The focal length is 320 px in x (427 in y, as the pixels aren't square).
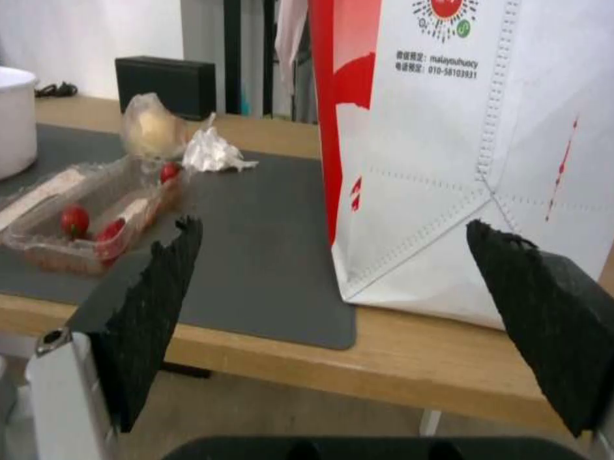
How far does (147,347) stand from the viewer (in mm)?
84

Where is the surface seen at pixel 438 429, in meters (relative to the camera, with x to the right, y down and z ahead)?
(0.486, 0.550, 1.157)

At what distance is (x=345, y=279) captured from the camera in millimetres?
296

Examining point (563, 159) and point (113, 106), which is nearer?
point (563, 159)

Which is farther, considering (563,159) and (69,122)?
(69,122)

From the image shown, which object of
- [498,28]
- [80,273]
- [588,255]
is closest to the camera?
[498,28]

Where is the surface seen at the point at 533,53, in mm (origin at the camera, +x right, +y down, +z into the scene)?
(154, -90, 212)

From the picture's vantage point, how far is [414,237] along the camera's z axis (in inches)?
10.36

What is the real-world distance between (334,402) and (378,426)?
6.77 inches

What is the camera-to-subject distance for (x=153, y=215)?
369 mm

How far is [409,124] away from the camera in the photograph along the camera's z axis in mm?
241

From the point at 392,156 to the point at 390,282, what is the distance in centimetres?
8.5

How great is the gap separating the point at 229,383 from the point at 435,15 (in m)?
1.226

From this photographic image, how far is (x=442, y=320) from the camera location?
29.3 centimetres

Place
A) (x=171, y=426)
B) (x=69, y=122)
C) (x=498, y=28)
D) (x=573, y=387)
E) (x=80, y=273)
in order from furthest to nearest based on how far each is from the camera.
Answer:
(x=171, y=426) → (x=69, y=122) → (x=80, y=273) → (x=498, y=28) → (x=573, y=387)

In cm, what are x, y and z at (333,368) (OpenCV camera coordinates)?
(2.1, 8.2, 25.1)

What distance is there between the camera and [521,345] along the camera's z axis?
3.77 inches

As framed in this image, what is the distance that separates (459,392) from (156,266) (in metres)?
0.243

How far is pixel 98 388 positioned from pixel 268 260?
0.274 m

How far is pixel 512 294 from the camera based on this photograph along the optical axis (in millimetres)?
98

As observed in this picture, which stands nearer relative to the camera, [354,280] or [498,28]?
[498,28]

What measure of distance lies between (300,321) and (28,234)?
255 mm

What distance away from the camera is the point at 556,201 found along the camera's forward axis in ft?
0.766
